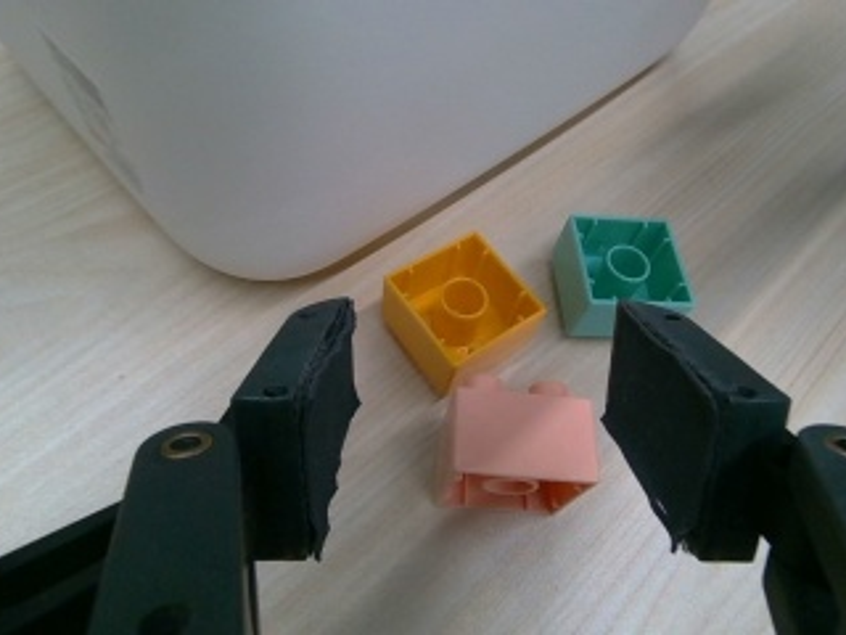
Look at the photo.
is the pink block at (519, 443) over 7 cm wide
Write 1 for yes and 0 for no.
0

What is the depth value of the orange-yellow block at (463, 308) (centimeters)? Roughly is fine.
16 cm

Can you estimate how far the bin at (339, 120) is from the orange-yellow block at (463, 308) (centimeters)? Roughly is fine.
6 cm

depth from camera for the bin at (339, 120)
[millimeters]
124 mm

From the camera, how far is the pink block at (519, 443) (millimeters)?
124 mm

